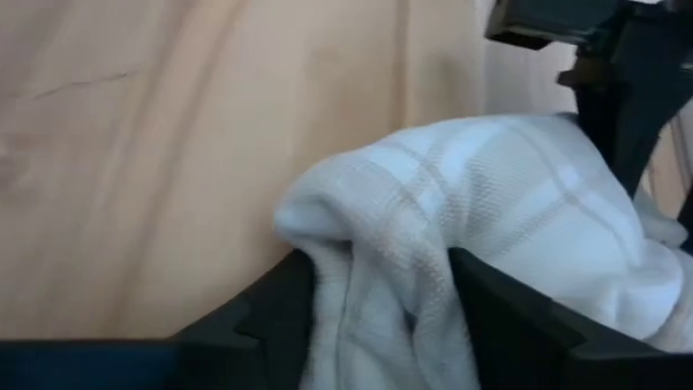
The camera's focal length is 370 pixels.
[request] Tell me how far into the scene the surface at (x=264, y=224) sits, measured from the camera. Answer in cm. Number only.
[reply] 10
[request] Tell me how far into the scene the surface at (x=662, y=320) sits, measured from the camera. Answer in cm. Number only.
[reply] 11
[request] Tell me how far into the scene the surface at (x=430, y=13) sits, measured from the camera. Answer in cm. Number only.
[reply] 17
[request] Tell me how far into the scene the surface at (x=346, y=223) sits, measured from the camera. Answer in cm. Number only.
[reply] 9
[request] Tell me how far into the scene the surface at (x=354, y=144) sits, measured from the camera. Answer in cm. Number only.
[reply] 13
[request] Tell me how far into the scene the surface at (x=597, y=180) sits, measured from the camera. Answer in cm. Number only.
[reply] 13
